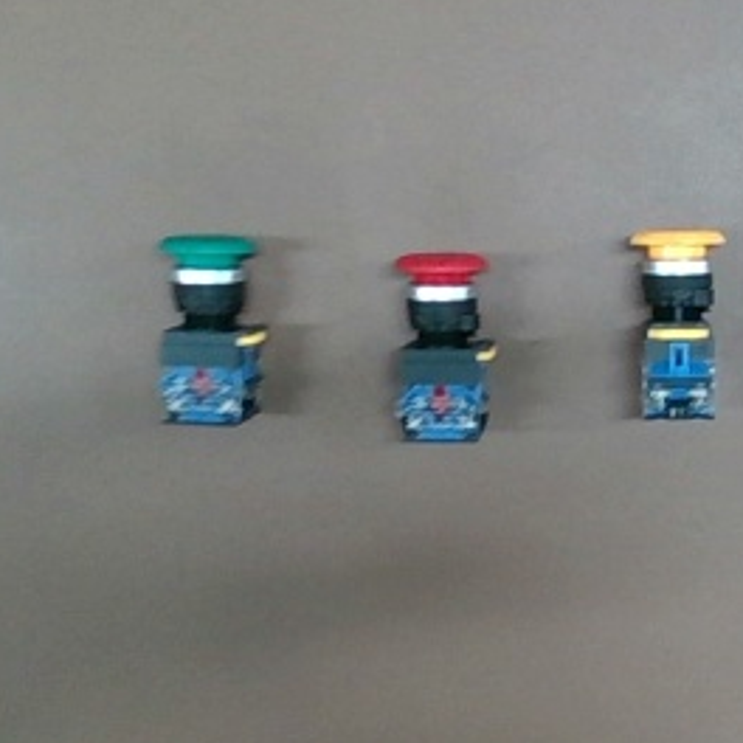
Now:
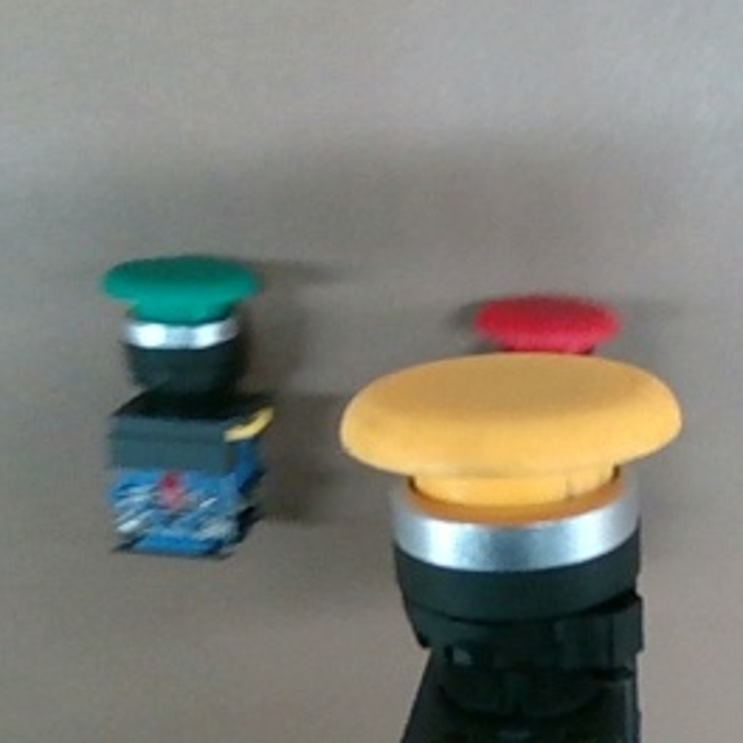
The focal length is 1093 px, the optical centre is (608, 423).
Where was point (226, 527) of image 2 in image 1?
[237, 406]
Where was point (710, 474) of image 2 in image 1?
[562, 373]
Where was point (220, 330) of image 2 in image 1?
[235, 275]
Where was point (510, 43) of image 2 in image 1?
[419, 92]
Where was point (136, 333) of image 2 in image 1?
[179, 275]
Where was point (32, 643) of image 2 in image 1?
[103, 506]
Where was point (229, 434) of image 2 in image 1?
[239, 341]
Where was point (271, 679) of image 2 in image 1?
[266, 529]
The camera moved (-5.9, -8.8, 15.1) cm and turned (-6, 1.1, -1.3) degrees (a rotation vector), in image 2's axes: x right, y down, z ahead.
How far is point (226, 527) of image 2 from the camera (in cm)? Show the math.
Same point in image 1: (237, 406)
Lens distortion: small
Without the rotation = (237, 406) rotated by (6, -1.1, 1.3) degrees = (212, 282)
Parallax in y = 282 - 527 = -245 px
Pixels from centre = 282 - 423 = -141 px
Depth = (focal length * move down - pixels from centre * move ahead) / parallax = (1093 * (-8.8) - (-141) * 15.1) / (-245) = (-9618.4 - (-2129.1)) / (-245) = -7489.3 / (-245) = 30.6 cm
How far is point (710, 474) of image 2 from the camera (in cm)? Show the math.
Same point in image 1: (562, 373)
Lens distortion: small
Without the rotation = (562, 373) rotated by (6, -1.1, 1.3) degrees = (543, 256)
Parallax in y = 256 - 474 = -218 px
Pixels from centre = 256 - 423 = -167 px
Depth = (focal length * move down - pixels from centre * move ahead) / parallax = (1093 * (-8.8) - (-167) * 15.1) / (-218) = (-9618.4 - (-2521.7)) / (-218) = -7096.7 / (-218) = 32.6 cm
